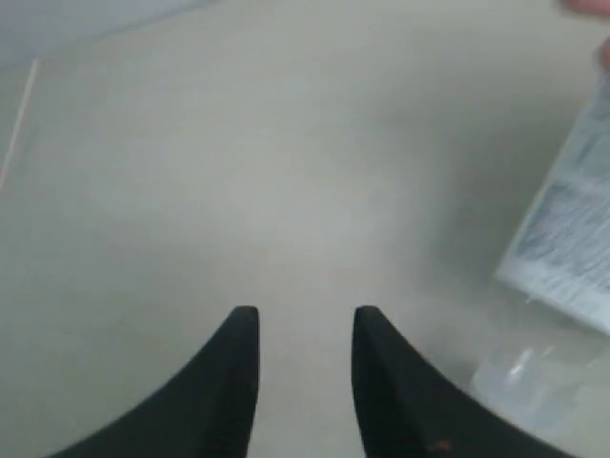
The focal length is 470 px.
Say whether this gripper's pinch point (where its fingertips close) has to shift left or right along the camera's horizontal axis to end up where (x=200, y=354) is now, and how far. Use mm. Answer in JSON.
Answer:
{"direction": "left", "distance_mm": 21}

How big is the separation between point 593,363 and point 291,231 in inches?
8.28

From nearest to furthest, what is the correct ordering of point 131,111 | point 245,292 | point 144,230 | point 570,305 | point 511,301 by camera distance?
point 570,305 < point 511,301 < point 245,292 < point 144,230 < point 131,111

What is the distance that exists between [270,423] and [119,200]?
0.990 feet

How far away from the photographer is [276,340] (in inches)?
13.72

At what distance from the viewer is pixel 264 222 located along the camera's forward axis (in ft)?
1.263

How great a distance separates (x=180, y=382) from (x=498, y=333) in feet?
0.734

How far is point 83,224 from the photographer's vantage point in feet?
1.800

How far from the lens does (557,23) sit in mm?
289

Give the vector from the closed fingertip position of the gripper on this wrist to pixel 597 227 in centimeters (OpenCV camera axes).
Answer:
(11.6, -2.7, 7.0)

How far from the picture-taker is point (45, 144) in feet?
2.171

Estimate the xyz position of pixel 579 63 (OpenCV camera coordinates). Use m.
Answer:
(0.160, -0.085, 0.274)

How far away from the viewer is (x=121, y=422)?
6.9 cm

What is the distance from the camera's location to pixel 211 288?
0.401m

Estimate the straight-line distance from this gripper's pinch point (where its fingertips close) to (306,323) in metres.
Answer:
0.221

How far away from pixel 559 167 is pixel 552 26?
129 millimetres

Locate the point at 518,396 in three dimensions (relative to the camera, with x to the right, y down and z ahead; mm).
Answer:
(107, 93, 237)

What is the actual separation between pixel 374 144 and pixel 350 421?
7.38 inches

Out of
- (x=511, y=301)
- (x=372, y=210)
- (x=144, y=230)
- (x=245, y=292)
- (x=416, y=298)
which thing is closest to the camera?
(x=511, y=301)

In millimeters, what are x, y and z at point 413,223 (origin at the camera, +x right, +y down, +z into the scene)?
(72, 9, 308)

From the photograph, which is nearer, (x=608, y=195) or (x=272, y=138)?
(x=608, y=195)

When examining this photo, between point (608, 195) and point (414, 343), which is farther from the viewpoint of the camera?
point (414, 343)

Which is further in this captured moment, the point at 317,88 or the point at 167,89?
the point at 167,89

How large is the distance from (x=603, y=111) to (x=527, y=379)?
0.446 feet

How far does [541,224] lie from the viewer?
205mm

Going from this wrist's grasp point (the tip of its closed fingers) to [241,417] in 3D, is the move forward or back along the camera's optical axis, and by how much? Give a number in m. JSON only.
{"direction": "back", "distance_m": 0.026}

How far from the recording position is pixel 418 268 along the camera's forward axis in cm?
29.7
